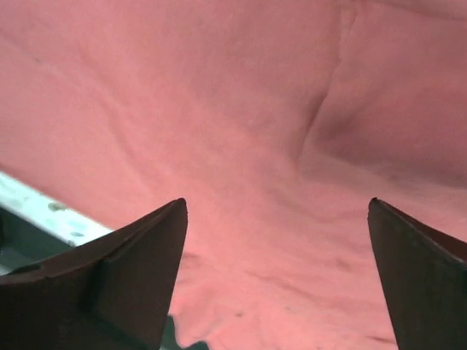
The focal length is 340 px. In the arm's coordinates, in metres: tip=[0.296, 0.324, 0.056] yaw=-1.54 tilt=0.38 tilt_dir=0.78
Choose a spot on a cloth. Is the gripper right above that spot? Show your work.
Cloth: pixel (276, 90)
Spot straight below the gripper: (299, 152)
Error right in the picture ≈ -0.012 m
Error up in the picture ≈ 0.035 m
Picture right, in the arm's axes = (cos(yaw), sin(yaw)) = (cos(-1.54), sin(-1.54)) = (0.031, -1.000)
Picture up, in the arm's axes = (-sin(yaw), cos(yaw)) = (1.000, 0.031)
Move = error right * picture right + error up * picture up = -0.012 * (0.031, -1.000) + 0.035 * (1.000, 0.031) = (0.035, 0.013) m
Target = tip + move = (0.296, 0.324) + (0.035, 0.013) = (0.331, 0.337) m
Length of the move = sqrt(0.035^2 + 0.013^2) = 0.037 m
Lined up (within 0.02 m)? 0.037 >= 0.02, so no
